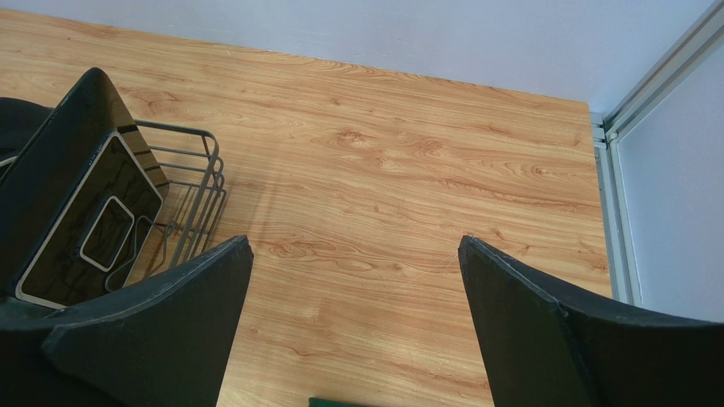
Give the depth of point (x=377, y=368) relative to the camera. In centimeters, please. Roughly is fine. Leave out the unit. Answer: 40
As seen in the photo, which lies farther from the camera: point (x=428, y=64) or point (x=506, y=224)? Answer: point (x=428, y=64)
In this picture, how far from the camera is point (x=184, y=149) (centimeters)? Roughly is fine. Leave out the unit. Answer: 53
